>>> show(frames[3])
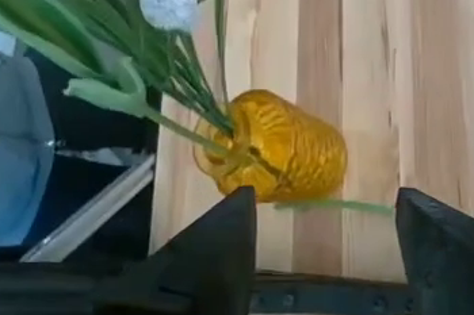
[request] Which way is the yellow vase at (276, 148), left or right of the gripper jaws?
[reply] Left.
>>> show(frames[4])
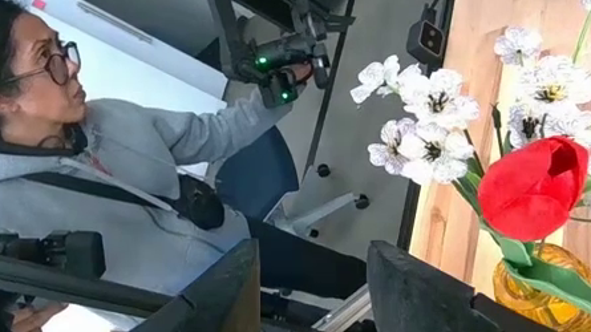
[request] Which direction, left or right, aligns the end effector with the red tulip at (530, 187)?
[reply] Right.
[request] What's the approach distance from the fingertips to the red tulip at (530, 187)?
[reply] 3.2 cm.
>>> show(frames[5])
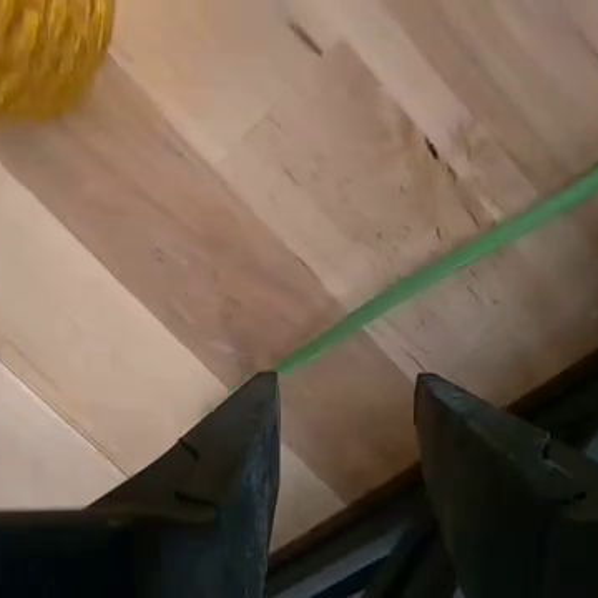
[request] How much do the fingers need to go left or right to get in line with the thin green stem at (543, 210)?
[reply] Right by 4.6 cm.
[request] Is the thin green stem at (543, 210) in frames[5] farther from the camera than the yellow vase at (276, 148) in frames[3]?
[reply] Nope.
